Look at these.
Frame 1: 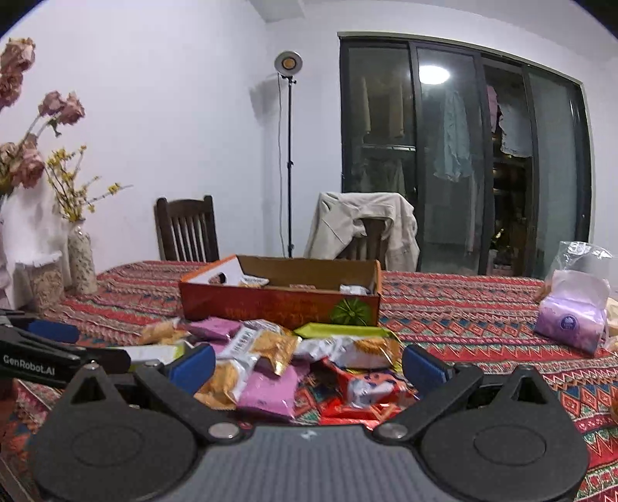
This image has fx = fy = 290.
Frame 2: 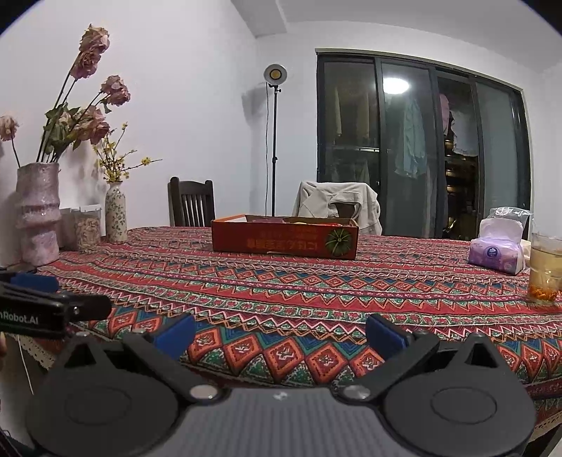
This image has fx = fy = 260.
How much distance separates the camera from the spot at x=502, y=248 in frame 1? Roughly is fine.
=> The depth is 10 ft.
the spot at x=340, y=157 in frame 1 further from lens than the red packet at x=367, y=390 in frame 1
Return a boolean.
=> true
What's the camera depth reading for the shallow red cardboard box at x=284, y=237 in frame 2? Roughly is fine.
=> Depth: 2 ft.
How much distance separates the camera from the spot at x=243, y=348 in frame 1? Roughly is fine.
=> Roughly 1 ft.
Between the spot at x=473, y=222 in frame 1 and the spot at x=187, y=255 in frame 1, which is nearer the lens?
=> The spot at x=187, y=255 in frame 1, it seems.
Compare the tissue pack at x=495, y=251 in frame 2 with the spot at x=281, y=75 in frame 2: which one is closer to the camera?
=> It looks like the tissue pack at x=495, y=251 in frame 2 is nearer.
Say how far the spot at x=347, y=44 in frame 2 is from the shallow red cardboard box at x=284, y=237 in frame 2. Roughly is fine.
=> Roughly 8 ft.
